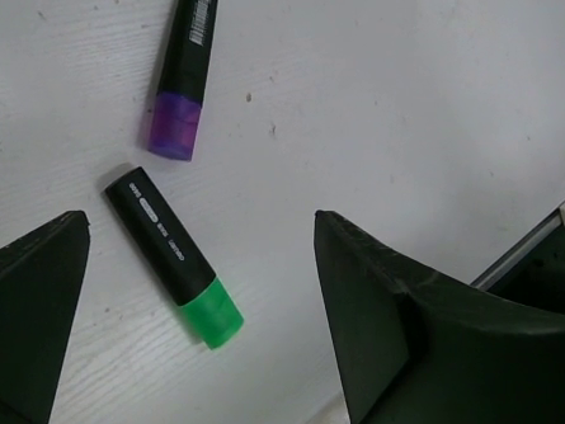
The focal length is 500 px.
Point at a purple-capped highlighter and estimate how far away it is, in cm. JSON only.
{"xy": [180, 90], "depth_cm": 26.9}
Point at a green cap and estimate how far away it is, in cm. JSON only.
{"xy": [211, 312], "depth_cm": 26.0}
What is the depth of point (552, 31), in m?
0.58
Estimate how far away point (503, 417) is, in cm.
5.7
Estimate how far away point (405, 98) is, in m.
0.40
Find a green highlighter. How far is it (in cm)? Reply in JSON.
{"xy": [189, 279], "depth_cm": 25.7}
